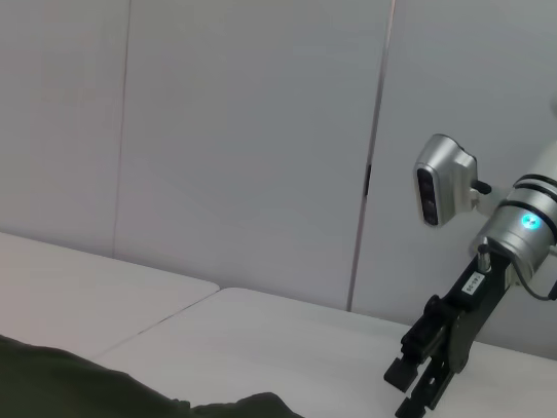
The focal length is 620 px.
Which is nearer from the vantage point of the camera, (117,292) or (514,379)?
(514,379)

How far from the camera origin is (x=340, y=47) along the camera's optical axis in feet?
2.508

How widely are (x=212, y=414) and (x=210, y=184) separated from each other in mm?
406

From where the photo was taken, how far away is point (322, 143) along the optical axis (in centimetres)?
79.2

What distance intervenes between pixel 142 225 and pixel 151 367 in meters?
0.343

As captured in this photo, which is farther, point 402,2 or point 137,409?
point 402,2

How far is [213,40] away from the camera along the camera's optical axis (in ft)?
2.700

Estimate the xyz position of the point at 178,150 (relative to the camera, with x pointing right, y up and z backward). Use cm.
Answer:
(-13.9, 8.1, -86.8)

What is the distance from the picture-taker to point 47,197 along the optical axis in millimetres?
956

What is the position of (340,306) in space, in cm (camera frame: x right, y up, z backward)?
(8.1, -12.8, -81.8)

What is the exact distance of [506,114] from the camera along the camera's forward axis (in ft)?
2.333

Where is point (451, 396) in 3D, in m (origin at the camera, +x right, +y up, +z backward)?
(0.166, -0.181, -0.603)

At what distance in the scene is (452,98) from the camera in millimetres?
728

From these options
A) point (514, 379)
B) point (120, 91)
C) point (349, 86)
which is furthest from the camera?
point (120, 91)

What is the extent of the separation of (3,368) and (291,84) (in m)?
0.459

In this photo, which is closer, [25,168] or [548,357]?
[548,357]

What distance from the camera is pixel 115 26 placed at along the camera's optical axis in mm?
869

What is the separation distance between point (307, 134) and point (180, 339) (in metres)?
0.302

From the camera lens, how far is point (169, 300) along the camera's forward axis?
2.578 ft

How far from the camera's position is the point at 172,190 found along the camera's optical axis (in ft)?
2.891

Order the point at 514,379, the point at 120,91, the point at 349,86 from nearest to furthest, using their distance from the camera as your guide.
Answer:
the point at 514,379, the point at 349,86, the point at 120,91

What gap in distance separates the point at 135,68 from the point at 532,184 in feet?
1.854

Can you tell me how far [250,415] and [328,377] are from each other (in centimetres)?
13.0
